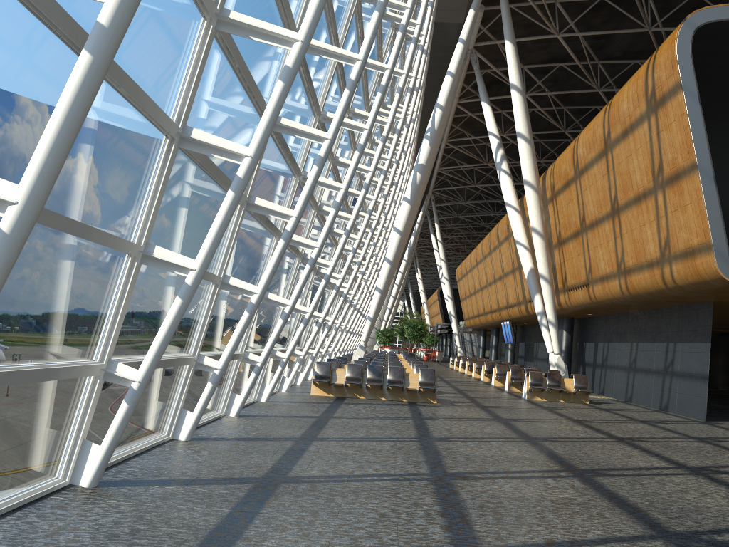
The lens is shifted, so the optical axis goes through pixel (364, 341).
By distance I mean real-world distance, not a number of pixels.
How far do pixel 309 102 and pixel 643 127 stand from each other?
822cm

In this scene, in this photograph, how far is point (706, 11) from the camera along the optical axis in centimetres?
1227

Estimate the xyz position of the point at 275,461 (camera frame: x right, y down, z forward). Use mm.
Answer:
(-1045, 1408, 7397)

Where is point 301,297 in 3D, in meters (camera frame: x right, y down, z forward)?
(-1.60, -1.12, 15.91)

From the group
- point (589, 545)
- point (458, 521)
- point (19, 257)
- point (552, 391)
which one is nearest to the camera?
point (19, 257)

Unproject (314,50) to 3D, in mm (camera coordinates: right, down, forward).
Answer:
(-669, -3881, 8361)

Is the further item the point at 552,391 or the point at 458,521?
the point at 552,391

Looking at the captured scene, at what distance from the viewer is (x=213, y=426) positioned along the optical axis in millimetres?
9805

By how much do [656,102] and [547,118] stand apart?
29.3m

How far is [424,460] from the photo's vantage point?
8.04 meters

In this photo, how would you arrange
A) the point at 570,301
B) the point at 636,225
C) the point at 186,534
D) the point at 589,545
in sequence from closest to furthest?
1. the point at 186,534
2. the point at 589,545
3. the point at 636,225
4. the point at 570,301

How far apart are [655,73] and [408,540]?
12.5m

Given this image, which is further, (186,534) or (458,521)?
(458,521)

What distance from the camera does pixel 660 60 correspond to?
13.0 meters

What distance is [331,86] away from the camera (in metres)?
11.5

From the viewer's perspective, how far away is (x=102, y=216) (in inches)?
195

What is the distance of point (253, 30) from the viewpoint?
5.67 m

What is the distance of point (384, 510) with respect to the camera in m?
5.54

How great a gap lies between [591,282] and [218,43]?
1590 centimetres

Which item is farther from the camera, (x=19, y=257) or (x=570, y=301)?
(x=570, y=301)

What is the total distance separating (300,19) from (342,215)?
555 cm

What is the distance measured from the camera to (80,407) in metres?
5.64

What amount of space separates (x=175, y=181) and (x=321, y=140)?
110 inches
